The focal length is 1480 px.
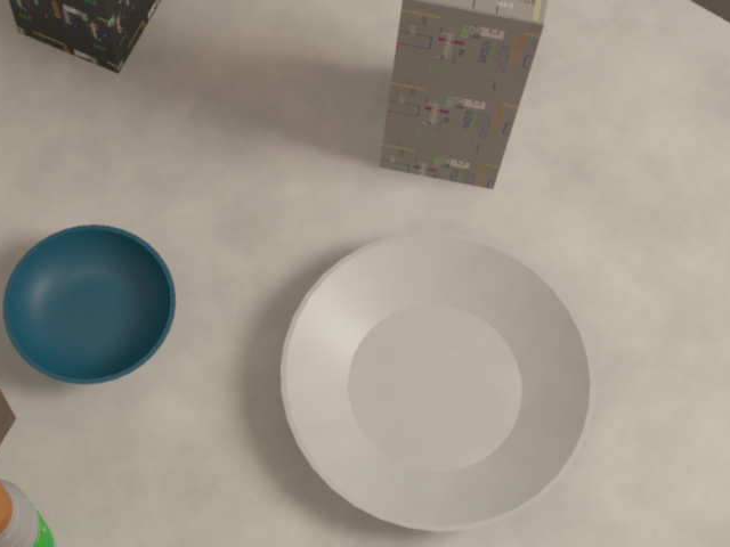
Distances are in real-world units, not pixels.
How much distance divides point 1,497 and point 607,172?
16.59 inches

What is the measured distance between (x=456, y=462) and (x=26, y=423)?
0.243m

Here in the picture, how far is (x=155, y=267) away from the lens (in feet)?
2.791

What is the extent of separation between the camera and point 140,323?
851 millimetres

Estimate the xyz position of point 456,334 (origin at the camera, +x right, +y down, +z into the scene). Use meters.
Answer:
(0.053, 0.036, 0.860)

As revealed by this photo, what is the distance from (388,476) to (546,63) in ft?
0.957

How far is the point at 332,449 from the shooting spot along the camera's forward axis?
0.818m

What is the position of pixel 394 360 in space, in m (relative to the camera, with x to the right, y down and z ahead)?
(0.017, 0.050, 0.852)

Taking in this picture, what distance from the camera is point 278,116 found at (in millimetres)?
913

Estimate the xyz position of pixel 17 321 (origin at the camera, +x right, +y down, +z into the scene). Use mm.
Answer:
(-197, 28, 836)

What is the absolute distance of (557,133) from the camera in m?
0.919

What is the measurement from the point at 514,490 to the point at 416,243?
6.09 inches

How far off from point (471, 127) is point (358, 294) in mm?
117

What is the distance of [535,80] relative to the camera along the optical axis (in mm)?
932

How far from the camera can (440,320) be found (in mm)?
863

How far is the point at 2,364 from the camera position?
84.3 cm

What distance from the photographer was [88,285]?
2.819 ft

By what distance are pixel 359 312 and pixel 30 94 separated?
0.819 ft
